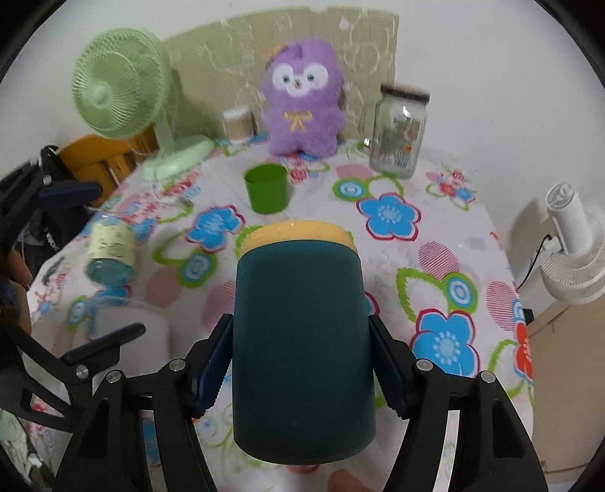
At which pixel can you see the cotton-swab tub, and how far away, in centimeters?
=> (238, 123), 39.7 centimetres
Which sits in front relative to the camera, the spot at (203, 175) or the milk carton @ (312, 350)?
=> I can't answer that: there isn't a milk carton in the photo.
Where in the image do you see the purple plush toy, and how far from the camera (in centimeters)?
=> (303, 102), 30.3 centimetres
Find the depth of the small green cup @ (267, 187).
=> It's 25.1 centimetres away.
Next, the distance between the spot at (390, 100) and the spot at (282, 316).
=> Around 31.3 centimetres, point to point.
